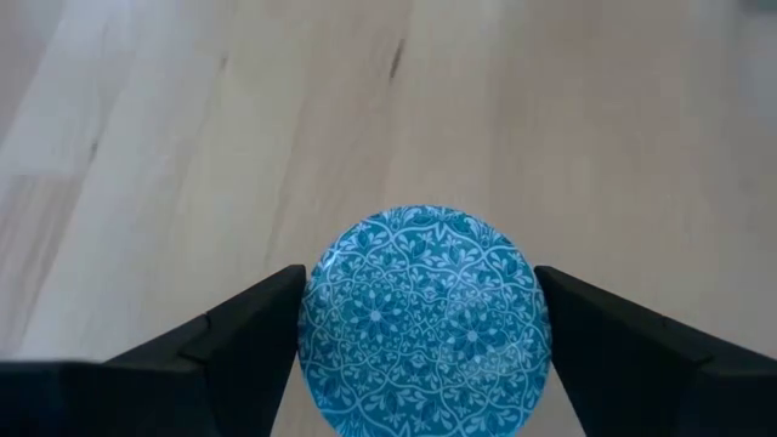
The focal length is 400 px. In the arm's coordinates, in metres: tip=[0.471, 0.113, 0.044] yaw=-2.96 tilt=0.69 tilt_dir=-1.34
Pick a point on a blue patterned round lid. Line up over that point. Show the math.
Blue patterned round lid: pixel (426, 316)
Going straight down, the gripper lands at: (425, 283)
Offset right in the picture ≈ 0.000 m
Offset up in the picture ≈ -0.009 m
Picture right, in the arm's axes = (cos(yaw), sin(yaw)) = (cos(-2.96), sin(-2.96)) = (-0.984, -0.181)
Picture up, in the arm's axes = (-sin(yaw), cos(yaw)) = (0.181, -0.984)
Move = offset right × picture right + offset up × picture up = 0.000 × (-0.984, -0.181) + (-0.009) × (0.181, -0.984) = (-0.002, 0.009) m
Goal = tip + move = (0.471, 0.113) + (-0.002, 0.009) = (0.469, 0.122) m
Distance to move = √((-0.002)² + 0.009²) = 0.009 m
Lined up to begin with (within 0.02 m)? 0.009 < 0.02, so yes
